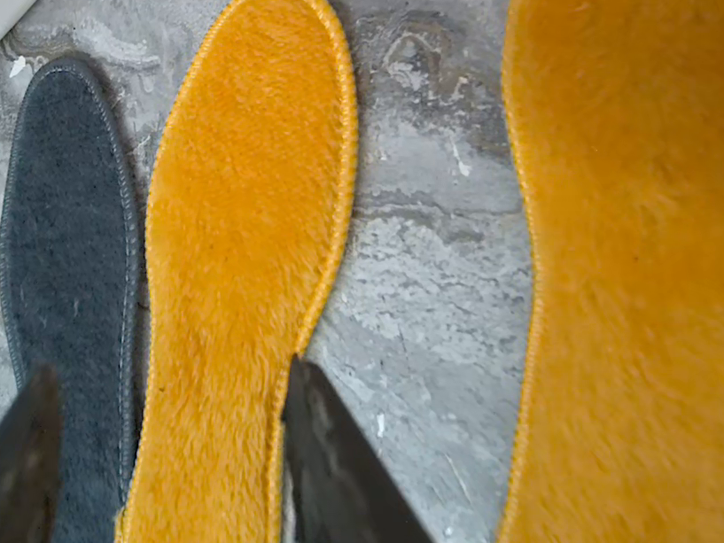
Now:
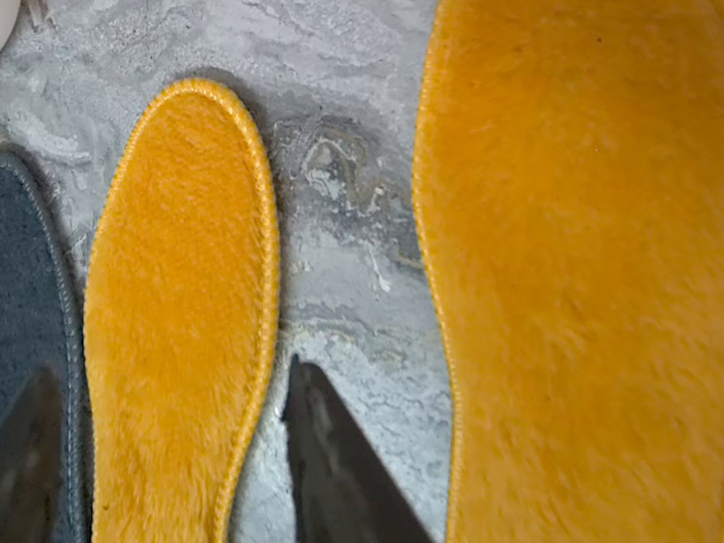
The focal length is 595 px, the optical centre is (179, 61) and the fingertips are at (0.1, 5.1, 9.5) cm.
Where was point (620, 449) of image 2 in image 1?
[711, 301]
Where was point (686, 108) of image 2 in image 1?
out of view
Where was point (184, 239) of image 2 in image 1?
[259, 129]
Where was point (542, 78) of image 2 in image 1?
out of view
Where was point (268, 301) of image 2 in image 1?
[343, 185]
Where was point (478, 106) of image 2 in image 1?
out of view
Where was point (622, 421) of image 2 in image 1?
[713, 274]
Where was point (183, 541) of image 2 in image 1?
[242, 420]
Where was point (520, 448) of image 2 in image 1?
[605, 308]
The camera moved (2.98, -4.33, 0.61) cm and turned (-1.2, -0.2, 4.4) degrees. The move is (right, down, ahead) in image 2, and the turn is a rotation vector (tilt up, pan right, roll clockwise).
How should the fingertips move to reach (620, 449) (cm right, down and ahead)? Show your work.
Same point in image 1: (711, 301)
Lens distortion: small
With the camera's turn undone = (711, 301) rotated by (1.2, 0.2, -4.4) degrees = (727, 246)
Shift in y = 246 - 449 = -203 px
Pixels from centre = 246 - 61 = 185 px
Depth = (focal length · move down - pixels from centre · move ahead) / shift = (595 · (-4.33) - 185 · 0.61) / (-203) = (-2576.35 - 112.85) / (-203) = -2689.2 / (-203) = 13.2 cm
Right of the camera ≈ 9.8 cm
Down from the camera ≈ 8.0 cm
Offset = (right, down, depth) - fingertips = (9.8, 8.0, 13.2) - (0.1, 5.1, 9.5) = (9.7, 2.9, 3.7) cm
Between the fingers? no
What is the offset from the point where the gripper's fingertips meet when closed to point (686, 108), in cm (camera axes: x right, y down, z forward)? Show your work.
Same point in image 1: out of view, so can't triangulate
Depth by eye ≈ 13.7 cm
Right of the camera = (x - centre x) · depth / focal length = (686 - 179) · 13.7 / 595 = 11.7 cm
Down from the camera = (y - centre y) · depth / focal length = (108 - 61) · 13.7 / 595 = 1.1 cm
Offset = (right, down, depth) - fingertips = (11.7, 1.1, 13.7) - (0.1, 5.1, 9.5) = (11.6, -4.0, 4.2) cm
Between the fingers? no
